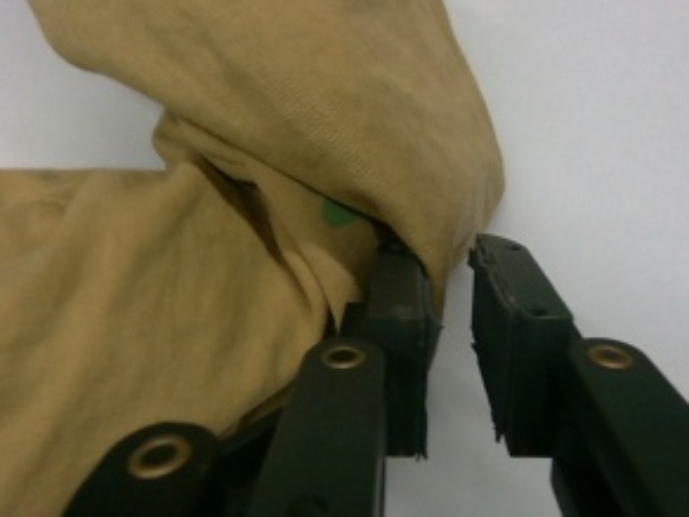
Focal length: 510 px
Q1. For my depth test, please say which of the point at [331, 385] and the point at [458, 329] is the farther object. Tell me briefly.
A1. The more distant is the point at [458, 329].

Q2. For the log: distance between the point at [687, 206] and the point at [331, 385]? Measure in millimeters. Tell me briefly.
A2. roughly 150 mm

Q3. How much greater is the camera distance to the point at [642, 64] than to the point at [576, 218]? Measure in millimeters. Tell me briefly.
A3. Estimated 26 mm.

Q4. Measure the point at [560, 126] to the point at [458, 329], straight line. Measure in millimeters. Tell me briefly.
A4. approx 82 mm

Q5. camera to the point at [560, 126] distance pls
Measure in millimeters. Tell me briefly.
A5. Depth: 166 mm.

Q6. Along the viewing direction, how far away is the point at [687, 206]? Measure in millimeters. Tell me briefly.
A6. It's about 156 mm away.

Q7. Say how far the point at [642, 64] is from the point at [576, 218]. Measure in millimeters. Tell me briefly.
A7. Roughly 76 mm.

